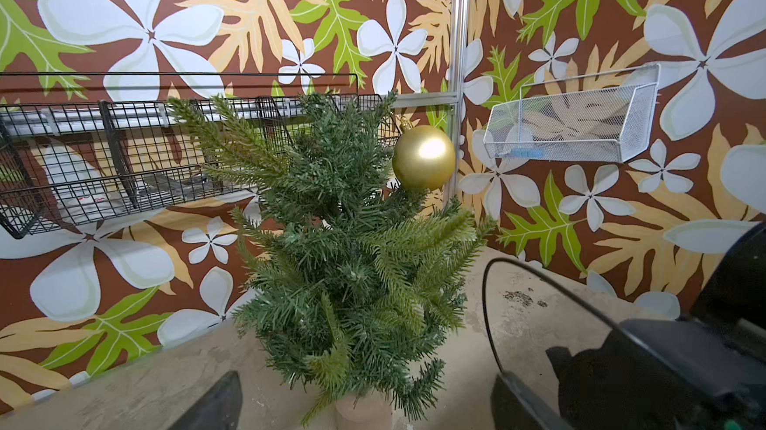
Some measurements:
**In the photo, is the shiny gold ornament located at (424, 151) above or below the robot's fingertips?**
above

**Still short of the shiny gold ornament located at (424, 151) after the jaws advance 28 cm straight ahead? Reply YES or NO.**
NO

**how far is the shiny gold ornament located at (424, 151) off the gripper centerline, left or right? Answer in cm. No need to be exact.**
5 right

